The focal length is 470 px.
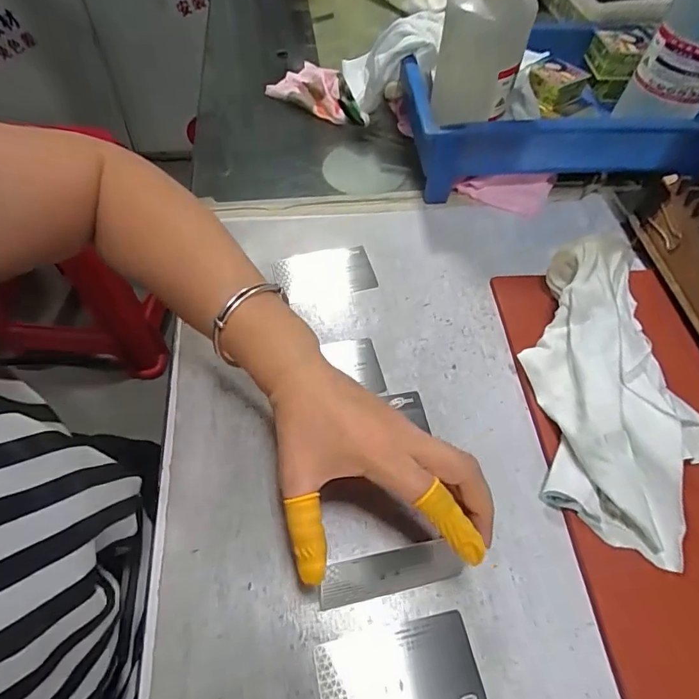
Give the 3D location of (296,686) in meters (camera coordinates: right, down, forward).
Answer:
(-0.029, 0.183, 0.266)

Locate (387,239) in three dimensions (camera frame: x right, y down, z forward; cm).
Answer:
(3.6, -10.7, 45.1)

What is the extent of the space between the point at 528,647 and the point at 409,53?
51.4cm

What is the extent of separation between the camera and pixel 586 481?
1.041 feet

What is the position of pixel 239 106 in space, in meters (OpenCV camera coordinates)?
(-0.324, -0.722, 1.341)

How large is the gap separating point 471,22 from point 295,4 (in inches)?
30.42

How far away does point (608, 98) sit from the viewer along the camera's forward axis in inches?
21.25

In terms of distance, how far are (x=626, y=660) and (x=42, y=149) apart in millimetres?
473

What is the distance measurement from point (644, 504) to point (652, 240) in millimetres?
253

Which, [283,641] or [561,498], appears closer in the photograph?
[283,641]

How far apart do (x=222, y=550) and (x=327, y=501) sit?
0.234ft

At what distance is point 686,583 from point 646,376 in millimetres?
142

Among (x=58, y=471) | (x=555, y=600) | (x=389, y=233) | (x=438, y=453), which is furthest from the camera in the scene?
(x=389, y=233)

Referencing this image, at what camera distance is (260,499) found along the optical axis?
314 millimetres

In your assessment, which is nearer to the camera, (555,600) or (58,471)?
(58,471)

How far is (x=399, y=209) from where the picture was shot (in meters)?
0.482

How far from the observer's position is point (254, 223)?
0.458 meters

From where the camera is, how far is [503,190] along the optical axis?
0.486 metres

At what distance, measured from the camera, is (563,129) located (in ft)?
1.355

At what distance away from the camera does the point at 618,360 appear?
0.332 metres

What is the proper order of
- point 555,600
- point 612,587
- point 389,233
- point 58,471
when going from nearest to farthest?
point 58,471 → point 555,600 → point 612,587 → point 389,233

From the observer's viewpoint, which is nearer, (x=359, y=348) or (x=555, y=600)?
(x=555, y=600)

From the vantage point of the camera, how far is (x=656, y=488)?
0.305 metres
